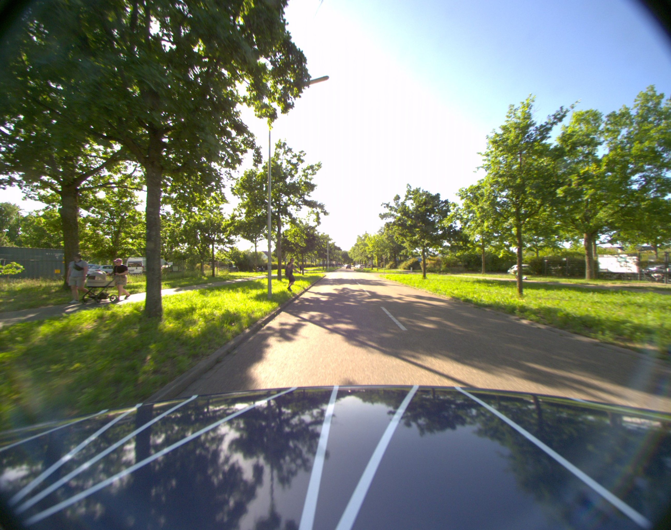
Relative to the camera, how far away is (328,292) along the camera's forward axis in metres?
14.2

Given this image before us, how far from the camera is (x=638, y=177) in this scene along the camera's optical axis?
16.0 metres

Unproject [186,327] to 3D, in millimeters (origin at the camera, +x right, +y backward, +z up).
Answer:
(-3665, -5756, -1455)

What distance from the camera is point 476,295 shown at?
471 inches

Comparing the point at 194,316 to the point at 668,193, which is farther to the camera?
the point at 668,193

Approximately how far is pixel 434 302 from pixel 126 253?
75.7ft

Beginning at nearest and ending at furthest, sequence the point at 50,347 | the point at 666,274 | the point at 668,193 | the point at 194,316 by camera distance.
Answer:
the point at 50,347 → the point at 194,316 → the point at 668,193 → the point at 666,274

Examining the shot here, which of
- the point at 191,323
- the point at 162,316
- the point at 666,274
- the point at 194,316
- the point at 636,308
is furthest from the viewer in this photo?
the point at 666,274

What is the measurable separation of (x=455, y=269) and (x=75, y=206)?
163 ft

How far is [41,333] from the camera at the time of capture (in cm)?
490

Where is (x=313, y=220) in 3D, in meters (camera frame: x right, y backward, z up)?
(-1.99, -20.28, 4.04)

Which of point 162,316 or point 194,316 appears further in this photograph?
point 194,316

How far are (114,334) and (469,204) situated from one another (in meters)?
13.0

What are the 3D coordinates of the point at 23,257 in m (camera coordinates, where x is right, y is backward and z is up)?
(-24.92, -18.77, 0.83)

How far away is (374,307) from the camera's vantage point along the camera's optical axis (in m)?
9.48

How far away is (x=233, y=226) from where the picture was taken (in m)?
15.8

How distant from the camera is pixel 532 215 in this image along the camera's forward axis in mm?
9248

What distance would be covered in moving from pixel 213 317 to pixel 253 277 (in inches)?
807

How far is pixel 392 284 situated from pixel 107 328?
19213 mm

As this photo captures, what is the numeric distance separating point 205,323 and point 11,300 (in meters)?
9.84

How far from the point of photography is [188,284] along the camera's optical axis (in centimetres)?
1687

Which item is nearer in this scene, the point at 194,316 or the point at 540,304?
the point at 194,316

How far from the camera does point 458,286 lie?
1690 centimetres
